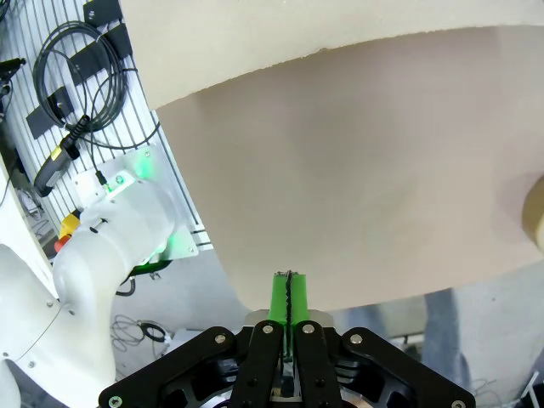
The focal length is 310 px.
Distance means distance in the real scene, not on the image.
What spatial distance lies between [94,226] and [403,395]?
458 mm

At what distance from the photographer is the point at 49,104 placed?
49.1 cm

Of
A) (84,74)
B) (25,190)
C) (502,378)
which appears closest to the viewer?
(84,74)

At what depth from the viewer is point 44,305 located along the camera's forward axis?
0.289 metres

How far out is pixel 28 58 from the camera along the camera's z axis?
465mm

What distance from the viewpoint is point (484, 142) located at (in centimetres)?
30.3

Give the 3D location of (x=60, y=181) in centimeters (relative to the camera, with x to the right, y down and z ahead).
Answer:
(-49.1, -6.9, 59.4)

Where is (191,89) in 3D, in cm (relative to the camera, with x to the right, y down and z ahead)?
(-5.7, -8.6, 20.2)

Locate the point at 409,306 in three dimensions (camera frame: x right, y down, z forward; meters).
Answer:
(0.741, 0.517, 1.505)

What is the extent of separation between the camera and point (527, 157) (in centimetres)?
29.7

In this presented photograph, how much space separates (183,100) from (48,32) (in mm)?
448

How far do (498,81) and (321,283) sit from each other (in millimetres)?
358

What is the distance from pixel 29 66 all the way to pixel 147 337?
196.5cm

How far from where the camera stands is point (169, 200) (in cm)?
56.7

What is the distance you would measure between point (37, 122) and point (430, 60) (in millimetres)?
734

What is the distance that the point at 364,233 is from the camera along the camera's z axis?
382 millimetres

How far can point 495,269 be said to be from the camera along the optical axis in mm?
378

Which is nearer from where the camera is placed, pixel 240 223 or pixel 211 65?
pixel 211 65

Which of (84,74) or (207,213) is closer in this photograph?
(207,213)

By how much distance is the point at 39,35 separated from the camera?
0.440 meters

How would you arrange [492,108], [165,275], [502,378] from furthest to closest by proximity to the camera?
[502,378] → [165,275] → [492,108]

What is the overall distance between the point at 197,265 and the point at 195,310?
1.162 feet
